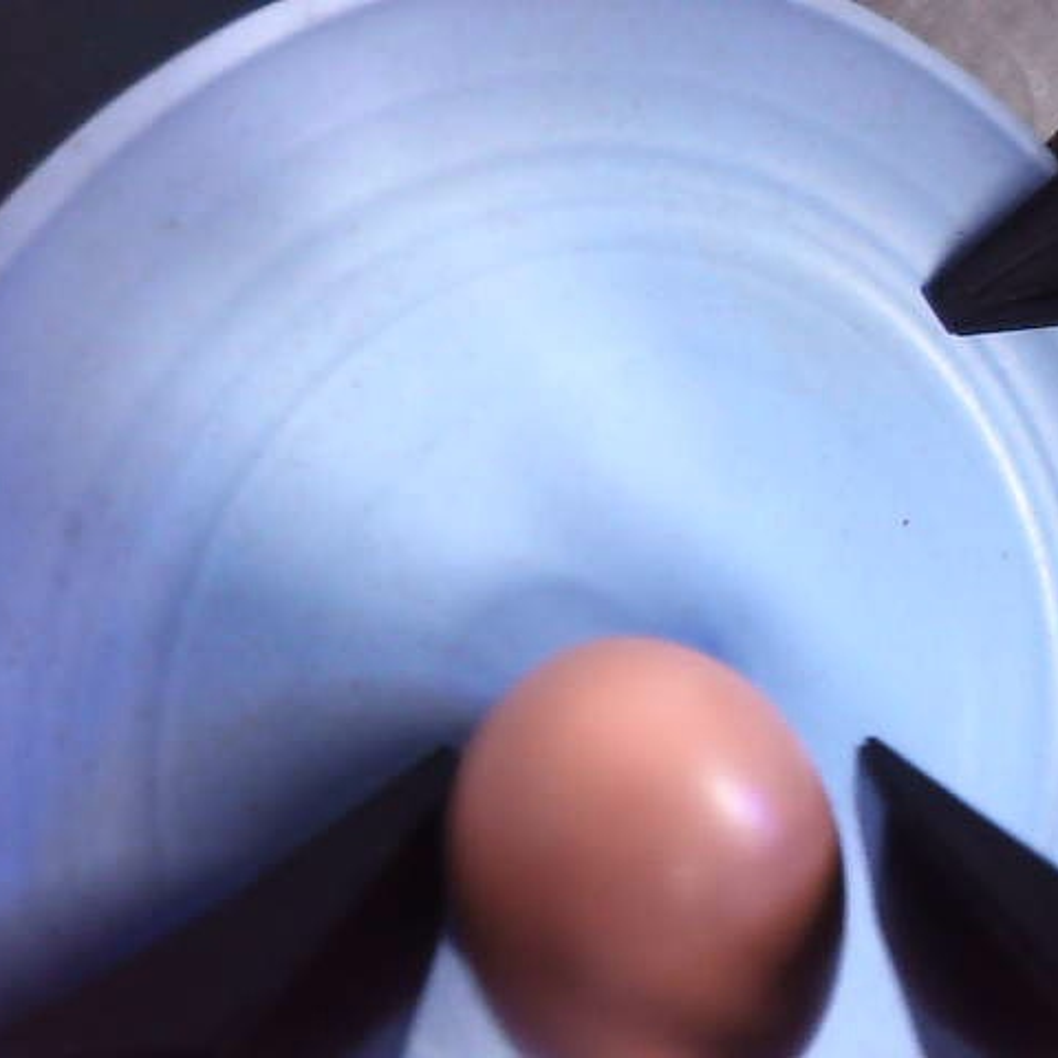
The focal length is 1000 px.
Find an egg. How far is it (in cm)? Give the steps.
Pixel: (642, 854)
Edge pixels: (448, 847), (836, 847)
Apparent span = 836 - 448 = 388 px
Physical span ~ 4.2 cm
Depth = focal length * physical span / apparent span = 1000 * 4.2 / 388 = 10.8 cm
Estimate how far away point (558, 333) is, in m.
0.147
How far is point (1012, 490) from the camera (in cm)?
17.9
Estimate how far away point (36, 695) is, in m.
0.109
